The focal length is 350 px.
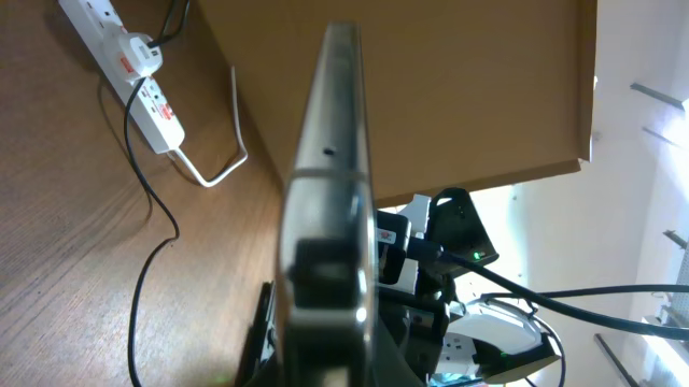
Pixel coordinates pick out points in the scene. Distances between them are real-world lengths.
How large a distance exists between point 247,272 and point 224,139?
27.0cm

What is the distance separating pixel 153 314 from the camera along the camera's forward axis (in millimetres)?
411

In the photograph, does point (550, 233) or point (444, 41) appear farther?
point (550, 233)

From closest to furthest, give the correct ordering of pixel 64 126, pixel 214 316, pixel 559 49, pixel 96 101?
pixel 64 126 < pixel 96 101 < pixel 214 316 < pixel 559 49

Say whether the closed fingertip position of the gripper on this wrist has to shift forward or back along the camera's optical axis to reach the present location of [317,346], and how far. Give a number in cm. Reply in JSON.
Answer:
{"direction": "back", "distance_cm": 3.4}

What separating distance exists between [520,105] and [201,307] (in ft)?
2.56

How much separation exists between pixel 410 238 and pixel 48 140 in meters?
0.36

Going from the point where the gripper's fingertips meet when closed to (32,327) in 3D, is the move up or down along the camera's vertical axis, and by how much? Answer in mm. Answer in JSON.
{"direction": "down", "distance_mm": 76}

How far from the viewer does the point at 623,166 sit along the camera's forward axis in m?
2.56

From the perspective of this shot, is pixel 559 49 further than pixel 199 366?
Yes

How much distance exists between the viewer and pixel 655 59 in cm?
220.1

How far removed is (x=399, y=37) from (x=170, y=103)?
1.585 feet

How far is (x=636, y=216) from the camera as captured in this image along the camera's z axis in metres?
2.73

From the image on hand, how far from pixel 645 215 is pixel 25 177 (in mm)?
3585

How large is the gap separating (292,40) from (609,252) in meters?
3.29

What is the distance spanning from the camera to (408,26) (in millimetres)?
738

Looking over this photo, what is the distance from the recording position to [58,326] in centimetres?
30.5

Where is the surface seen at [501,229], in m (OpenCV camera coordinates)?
(1.292, 0.292, 2.894)

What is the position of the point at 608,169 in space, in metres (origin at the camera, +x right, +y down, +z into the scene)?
(1.960, -0.187, 2.577)

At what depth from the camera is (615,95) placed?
2333 millimetres

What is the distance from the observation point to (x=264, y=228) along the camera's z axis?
0.79 m

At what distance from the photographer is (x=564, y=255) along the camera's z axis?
2.98m

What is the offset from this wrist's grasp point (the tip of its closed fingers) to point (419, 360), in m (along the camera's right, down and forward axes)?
(0.051, 0.079, 0.141)

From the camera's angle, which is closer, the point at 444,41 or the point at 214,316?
the point at 214,316

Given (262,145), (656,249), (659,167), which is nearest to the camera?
(262,145)

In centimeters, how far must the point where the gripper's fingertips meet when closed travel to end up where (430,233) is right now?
20.5

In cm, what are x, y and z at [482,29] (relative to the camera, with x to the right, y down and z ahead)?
(28.8, -34.6, 72.7)
